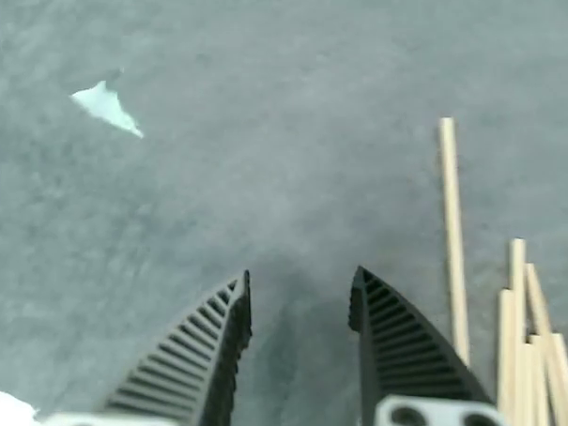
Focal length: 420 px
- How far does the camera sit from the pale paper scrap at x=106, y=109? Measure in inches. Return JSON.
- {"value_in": 7.5}
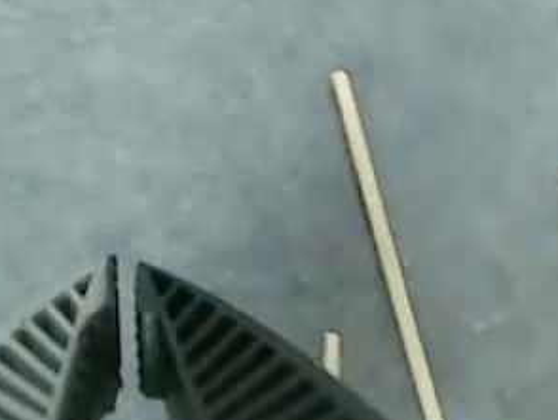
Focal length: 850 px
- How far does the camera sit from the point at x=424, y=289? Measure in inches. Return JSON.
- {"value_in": 12.8}
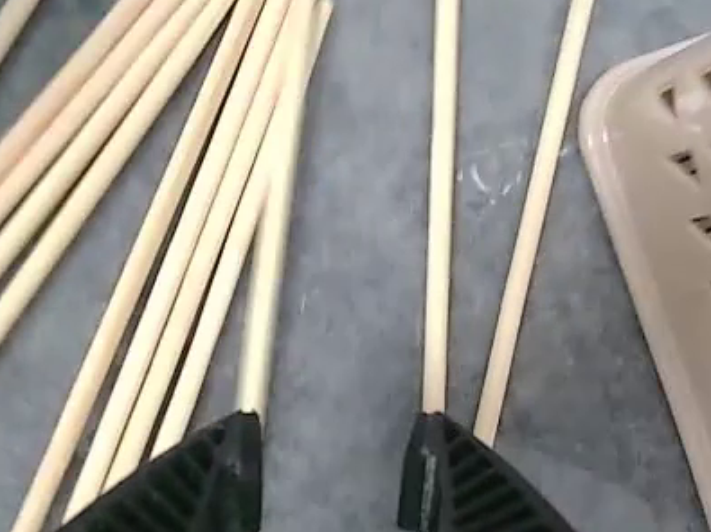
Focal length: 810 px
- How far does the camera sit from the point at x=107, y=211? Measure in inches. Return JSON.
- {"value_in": 7.6}
